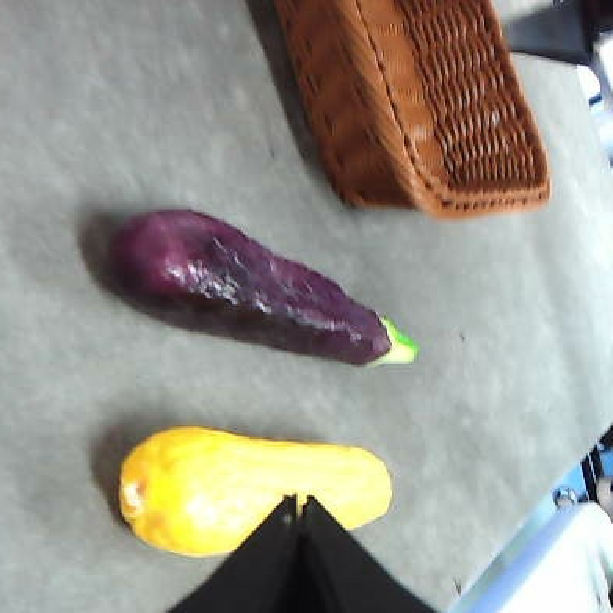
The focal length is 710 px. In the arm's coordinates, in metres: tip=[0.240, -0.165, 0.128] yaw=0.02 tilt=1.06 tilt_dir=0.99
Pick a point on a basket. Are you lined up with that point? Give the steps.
Basket: at (420, 101)
Going straight down, the gripper lands at: (8, 591)
Offset right in the image ≈ 0.215 m
Offset up in the image ≈ 0.337 m
Image right, in the arm's axes = (cos(yaw), sin(yaw)) = (cos(0.02), sin(0.02)) = (1.000, 0.020)
Image up, in the arm's axes = (-sin(yaw), cos(yaw)) = (-0.020, 1.000)
Move = offset right · image right + offset up · image up = 0.215 · (1.000, 0.020) + 0.337 · (-0.020, 1.000) = (0.208, 0.341) m
New position = tip + move = (0.240, -0.165) + (0.208, 0.341) = (0.448, 0.176) m
Length of the move = √(0.208² + 0.341²) = 0.399 m
Lined up (within 0.02 m)? 0.399 ≥ 0.02, so no
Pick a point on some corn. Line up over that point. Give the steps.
Corn: at (257, 489)
Going straight down, the gripper lands at: (8, 591)
Offset right in the image ≈ 0.066 m
Offset up in the image ≈ 0.037 m
Image right, in the arm's axes = (cos(yaw), sin(yaw)) = (cos(0.02), sin(0.02)) = (1.000, 0.020)
Image up, in the arm's axes = (-sin(yaw), cos(yaw)) = (-0.020, 1.000)
Move = offset right · image right + offset up · image up = 0.066 · (1.000, 0.020) + 0.037 · (-0.020, 1.000) = (0.065, 0.038) m
New position = tip + move = (0.240, -0.165) + (0.065, 0.038) = (0.305, -0.127) m
Length of the move = √(0.065² + 0.038²) = 0.075 m
Already lined up (within 0.02 m)? 0.075 ≥ 0.02, so no
